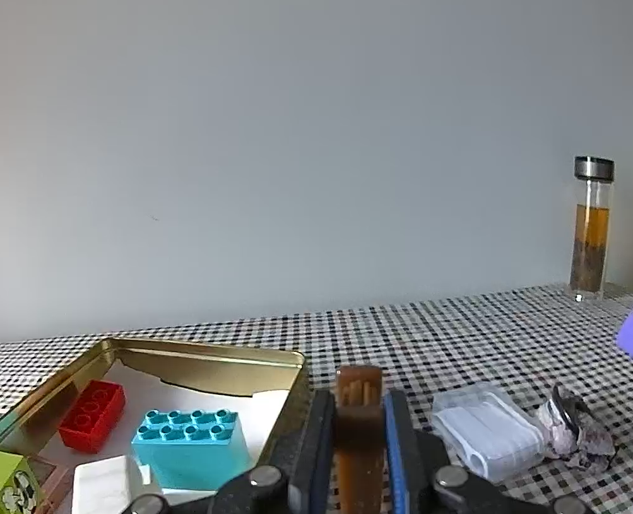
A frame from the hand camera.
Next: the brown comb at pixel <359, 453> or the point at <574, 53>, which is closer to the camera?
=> The brown comb at pixel <359, 453>
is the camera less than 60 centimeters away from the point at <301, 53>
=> Yes
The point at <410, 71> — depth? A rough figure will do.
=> 45 centimeters
